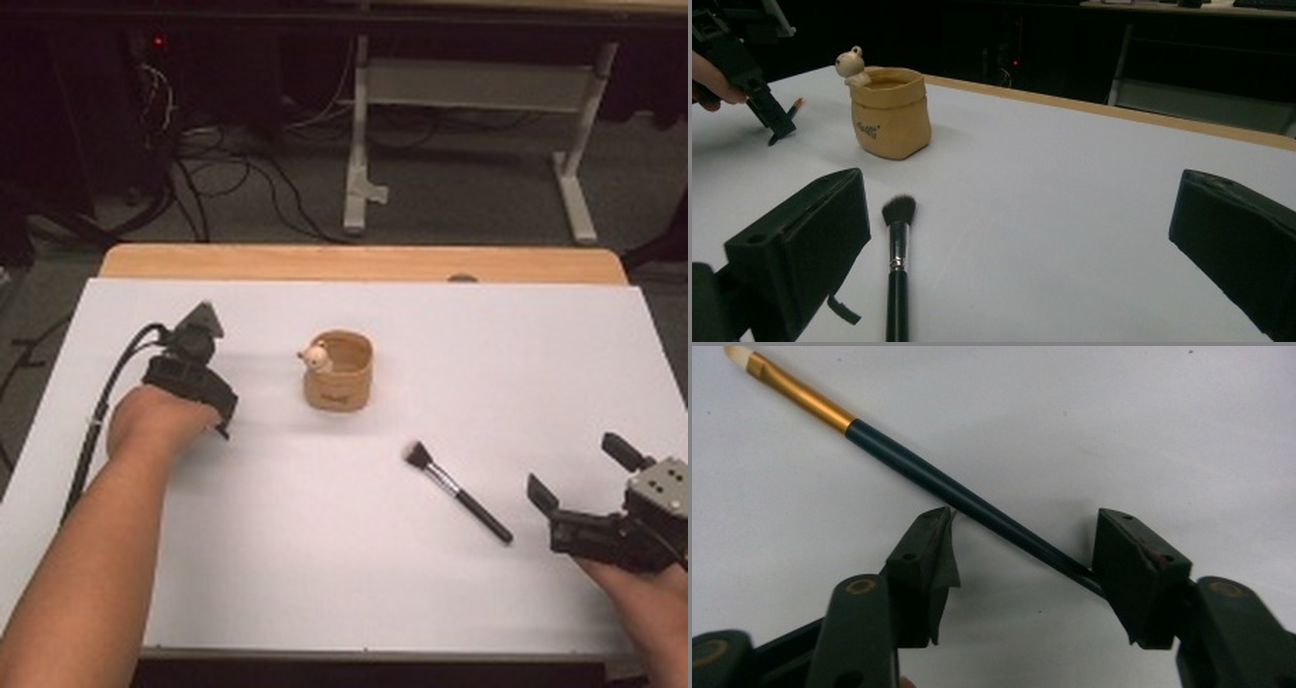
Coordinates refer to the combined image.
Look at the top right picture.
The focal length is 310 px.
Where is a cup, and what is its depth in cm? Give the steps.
Position in the image: (890, 114)
Endpoints: (851, 116), (927, 109)
Size in the image = √((927 − 851)² + (116 − 109)²) = 76 px
Physical size ≈ 7.7 cm
Distance = focal length × physical size ÷ size in the image = 310 × 7.7 ÷ 76 = 31.4 cm
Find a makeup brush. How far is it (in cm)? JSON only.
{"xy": [897, 271], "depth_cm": 19.3}
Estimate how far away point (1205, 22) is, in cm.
90.7
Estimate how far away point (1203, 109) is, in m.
1.420
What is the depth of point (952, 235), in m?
0.234
